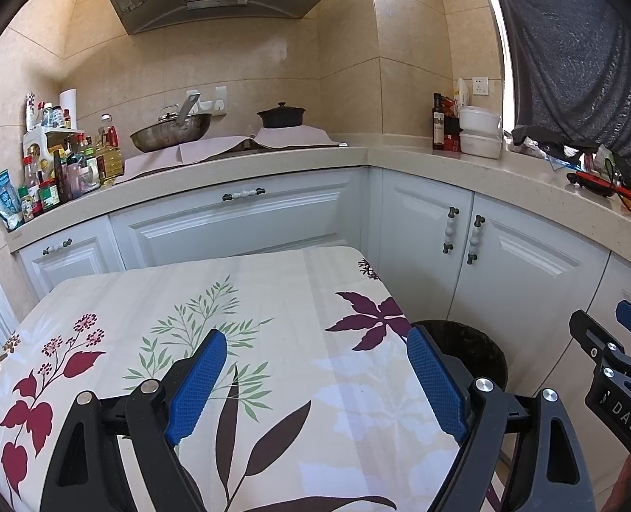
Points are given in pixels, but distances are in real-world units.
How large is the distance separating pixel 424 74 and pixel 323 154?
0.641 m

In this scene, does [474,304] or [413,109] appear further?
[413,109]

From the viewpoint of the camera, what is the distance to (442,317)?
26.07 inches

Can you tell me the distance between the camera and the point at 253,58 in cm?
95.4

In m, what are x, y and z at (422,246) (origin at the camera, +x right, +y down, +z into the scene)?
(0.300, -0.027, 0.685)

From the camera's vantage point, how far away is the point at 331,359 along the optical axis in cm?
26.1

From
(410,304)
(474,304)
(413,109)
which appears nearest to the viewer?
(474,304)

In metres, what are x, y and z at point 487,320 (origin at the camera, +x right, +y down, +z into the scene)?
(0.416, 0.152, 0.516)

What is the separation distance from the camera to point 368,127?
3.016 ft

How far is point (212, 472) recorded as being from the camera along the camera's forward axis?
142mm

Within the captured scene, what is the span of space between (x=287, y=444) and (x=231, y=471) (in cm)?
5.4

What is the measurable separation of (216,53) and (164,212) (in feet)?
2.874

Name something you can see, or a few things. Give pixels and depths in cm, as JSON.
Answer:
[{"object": "wok", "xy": [170, 134], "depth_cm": 67.2}, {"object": "black pot", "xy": [281, 115], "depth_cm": 86.9}, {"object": "table", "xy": [270, 284], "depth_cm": 40.2}]

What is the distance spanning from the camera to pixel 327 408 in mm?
206

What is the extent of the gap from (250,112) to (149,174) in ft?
2.249

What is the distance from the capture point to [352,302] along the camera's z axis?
0.351 meters

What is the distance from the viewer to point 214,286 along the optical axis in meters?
0.404
